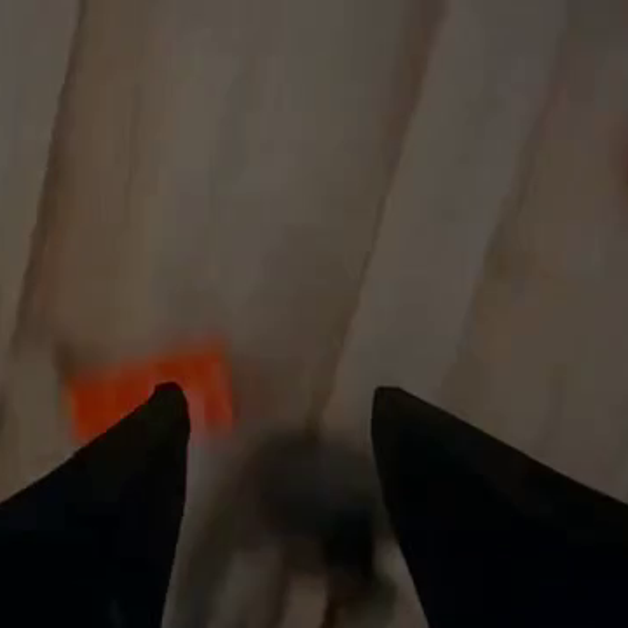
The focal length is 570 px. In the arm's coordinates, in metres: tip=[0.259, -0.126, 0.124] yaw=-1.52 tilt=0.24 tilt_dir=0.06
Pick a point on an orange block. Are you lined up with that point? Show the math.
Orange block: at (105, 393)
Where the gripper would land: (261, 330)
Error right in the picture ~ -0.063 m
Error up in the picture ~ -0.023 m
Picture right, in the arm's axes = (cos(yaw), sin(yaw)) = (cos(-1.52), sin(-1.52)) = (0.051, -0.999)
Picture up, in the arm's axes = (-sin(yaw), cos(yaw)) = (0.999, 0.051)
Move = error right * picture right + error up * picture up = -0.063 * (0.051, -0.999) + (-0.023) * (0.999, 0.051) = (-0.026, 0.062) m
Goal = tip + move = (0.259, -0.126) + (-0.026, 0.062) = (0.233, -0.064) m
Length of the move = sqrt((-0.026)**2 + 0.062**2) = 0.067 m
Lined up (within 0.02 m)? 0.067 >= 0.02, so no
